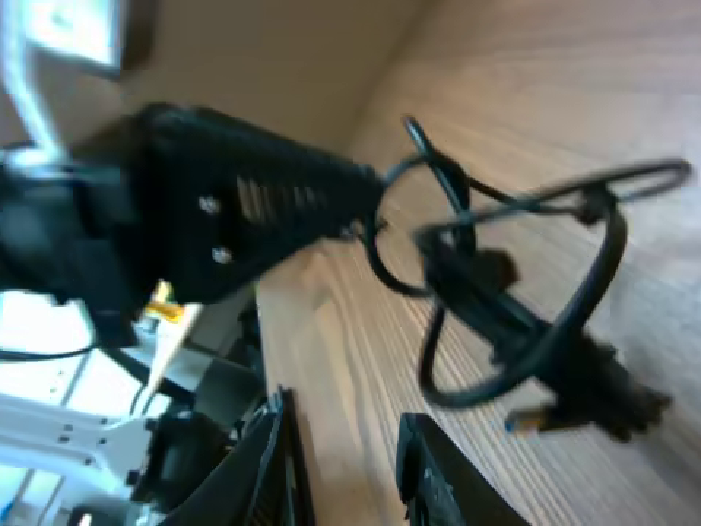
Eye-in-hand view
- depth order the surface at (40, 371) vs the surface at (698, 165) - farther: the surface at (40, 371)
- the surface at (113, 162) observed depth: 13 centimetres
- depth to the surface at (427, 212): 51 centimetres
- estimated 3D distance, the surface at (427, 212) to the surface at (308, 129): 45 centimetres
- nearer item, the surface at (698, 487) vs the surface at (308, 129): the surface at (698, 487)
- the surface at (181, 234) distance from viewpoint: 17 centimetres
